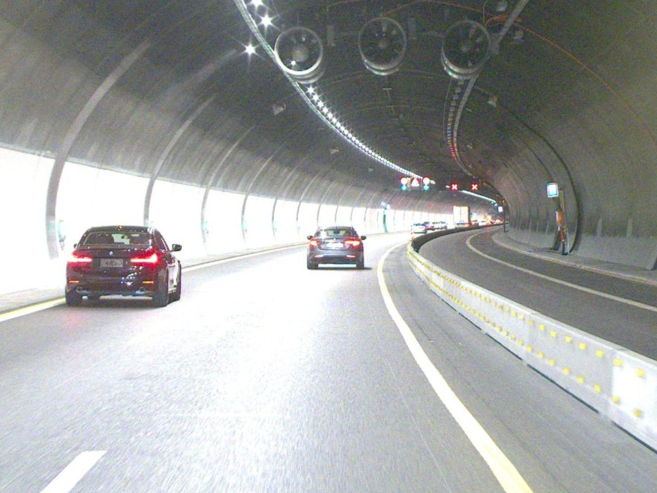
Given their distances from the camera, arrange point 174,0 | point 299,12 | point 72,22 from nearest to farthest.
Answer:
point 72,22 → point 174,0 → point 299,12

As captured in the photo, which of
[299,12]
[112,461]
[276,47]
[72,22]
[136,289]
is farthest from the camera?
[276,47]

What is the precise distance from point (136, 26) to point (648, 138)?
23.8m

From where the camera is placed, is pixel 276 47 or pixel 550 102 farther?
pixel 550 102

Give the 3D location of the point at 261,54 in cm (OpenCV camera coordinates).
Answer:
(-216, -616, 6332)

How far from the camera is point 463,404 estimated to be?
16.4 m

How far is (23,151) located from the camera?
40832mm

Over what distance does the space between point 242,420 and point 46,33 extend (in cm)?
2207

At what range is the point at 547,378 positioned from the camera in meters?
19.5

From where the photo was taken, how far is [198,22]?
49.1 metres

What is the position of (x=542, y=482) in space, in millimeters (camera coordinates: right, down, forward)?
(1263, 1384, 11559)

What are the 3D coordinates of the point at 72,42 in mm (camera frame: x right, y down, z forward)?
(-5099, -4044, 38979)

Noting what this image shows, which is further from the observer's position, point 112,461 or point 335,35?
point 335,35

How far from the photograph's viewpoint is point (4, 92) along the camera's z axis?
120 feet

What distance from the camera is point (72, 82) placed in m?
42.1

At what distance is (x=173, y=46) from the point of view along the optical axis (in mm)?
49558

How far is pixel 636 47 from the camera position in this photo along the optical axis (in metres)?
50.9

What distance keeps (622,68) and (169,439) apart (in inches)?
1719

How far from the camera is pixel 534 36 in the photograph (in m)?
58.7

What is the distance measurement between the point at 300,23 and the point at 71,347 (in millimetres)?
37065

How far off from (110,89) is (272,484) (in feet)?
119

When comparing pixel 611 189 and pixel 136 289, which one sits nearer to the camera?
pixel 136 289

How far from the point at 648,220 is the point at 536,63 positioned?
663cm
